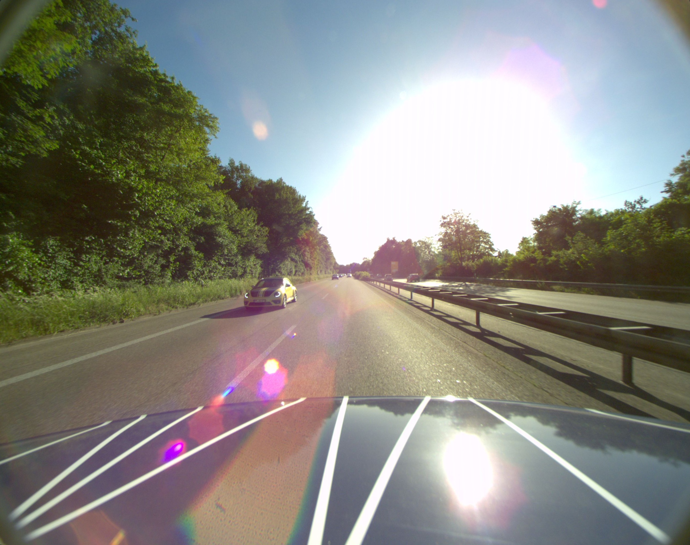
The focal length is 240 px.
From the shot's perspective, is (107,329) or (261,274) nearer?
(107,329)

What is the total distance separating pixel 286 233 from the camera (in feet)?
127

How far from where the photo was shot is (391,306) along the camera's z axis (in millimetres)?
11657

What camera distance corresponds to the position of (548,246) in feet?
125

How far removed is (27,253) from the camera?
8.28 metres

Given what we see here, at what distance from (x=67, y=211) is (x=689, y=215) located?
47402 mm

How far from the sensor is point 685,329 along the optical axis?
291 inches

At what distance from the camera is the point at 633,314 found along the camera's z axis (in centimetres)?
981

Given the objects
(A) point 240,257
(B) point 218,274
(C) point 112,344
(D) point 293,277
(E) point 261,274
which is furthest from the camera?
(D) point 293,277

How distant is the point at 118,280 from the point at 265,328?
36.1ft

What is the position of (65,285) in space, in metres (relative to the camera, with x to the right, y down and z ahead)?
(-11.56, 0.42, 9.99)

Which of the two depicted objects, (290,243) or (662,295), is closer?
(662,295)

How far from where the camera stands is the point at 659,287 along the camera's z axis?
13.8 meters

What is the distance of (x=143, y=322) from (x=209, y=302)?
5066 millimetres

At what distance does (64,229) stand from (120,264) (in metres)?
3.04

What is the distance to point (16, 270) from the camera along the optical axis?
8.16m

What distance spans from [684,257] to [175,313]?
89.6 feet

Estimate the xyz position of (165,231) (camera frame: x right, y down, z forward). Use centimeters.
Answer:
(-1222, -295, 1633)

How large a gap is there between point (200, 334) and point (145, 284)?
10.1m

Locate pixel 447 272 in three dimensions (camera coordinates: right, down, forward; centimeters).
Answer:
(2146, -61, 5120)

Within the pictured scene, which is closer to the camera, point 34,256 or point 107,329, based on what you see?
point 107,329

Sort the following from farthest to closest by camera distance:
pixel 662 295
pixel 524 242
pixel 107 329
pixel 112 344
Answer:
pixel 524 242 > pixel 662 295 > pixel 107 329 > pixel 112 344

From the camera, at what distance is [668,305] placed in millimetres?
11515
